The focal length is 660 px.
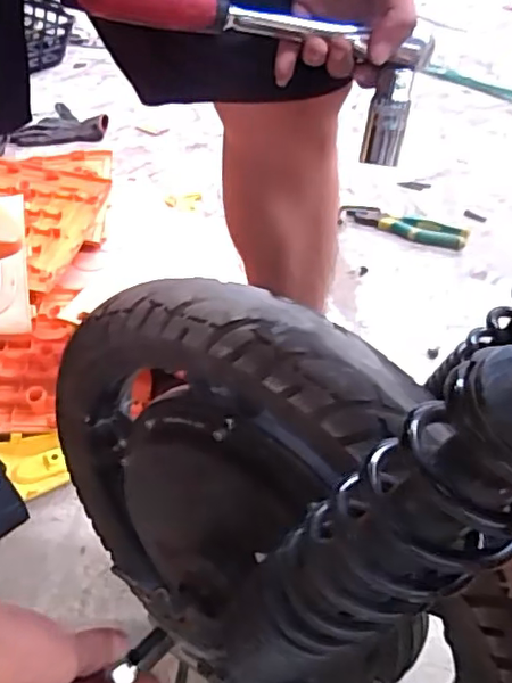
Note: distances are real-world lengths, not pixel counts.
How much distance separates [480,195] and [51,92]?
1.02 metres

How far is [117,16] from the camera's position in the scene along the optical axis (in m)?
0.40

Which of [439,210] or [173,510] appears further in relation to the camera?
[439,210]

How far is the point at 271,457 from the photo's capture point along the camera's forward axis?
0.39 meters

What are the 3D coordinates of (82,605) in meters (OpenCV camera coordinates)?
(-0.166, 0.250, 0.619)

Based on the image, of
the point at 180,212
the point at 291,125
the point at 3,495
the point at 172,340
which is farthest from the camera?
the point at 180,212

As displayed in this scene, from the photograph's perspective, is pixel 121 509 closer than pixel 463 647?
No

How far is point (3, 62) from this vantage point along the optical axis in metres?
0.41

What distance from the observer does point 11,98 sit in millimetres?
428

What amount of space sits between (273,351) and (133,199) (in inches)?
35.84

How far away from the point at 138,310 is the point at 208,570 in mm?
172

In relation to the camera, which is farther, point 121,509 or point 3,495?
point 121,509

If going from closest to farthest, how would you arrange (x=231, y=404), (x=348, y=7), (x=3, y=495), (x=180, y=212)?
(x=3, y=495) → (x=231, y=404) → (x=348, y=7) → (x=180, y=212)

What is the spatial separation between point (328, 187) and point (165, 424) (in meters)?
0.27

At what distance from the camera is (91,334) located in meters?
0.43

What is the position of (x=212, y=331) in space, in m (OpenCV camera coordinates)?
(-0.025, -0.006, 0.354)

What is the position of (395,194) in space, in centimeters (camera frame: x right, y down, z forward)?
(24.2, -26.6, 123.3)

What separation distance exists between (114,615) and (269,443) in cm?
33.0

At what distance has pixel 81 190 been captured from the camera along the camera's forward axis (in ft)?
3.28

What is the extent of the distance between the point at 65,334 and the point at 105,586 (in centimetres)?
34.6

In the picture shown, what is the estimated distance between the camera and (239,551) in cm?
41.1

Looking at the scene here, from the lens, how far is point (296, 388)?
331mm

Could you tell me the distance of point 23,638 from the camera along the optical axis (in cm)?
32.7
